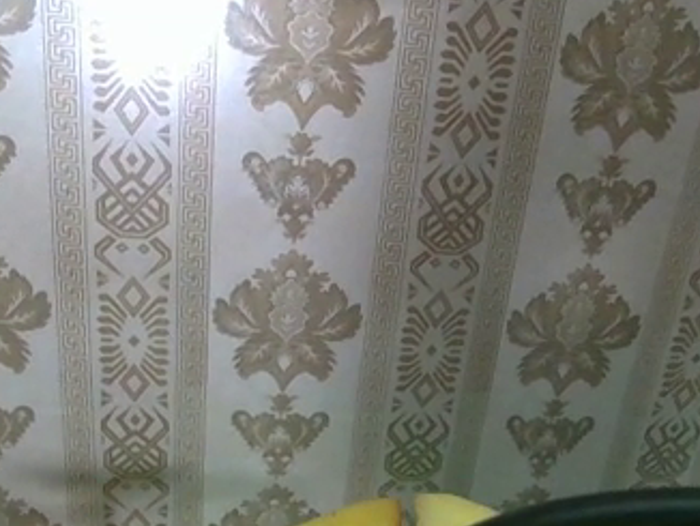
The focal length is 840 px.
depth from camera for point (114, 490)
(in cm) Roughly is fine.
43 cm or so.

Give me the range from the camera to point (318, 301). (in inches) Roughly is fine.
Its depth is about 16 in.

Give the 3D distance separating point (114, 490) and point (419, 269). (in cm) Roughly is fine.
Approximately 19 cm.

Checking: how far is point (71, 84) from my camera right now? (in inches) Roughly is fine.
It's 13 in away.

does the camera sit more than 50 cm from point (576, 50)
no

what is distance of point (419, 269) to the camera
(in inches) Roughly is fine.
The camera is 15 in from point (419, 269).

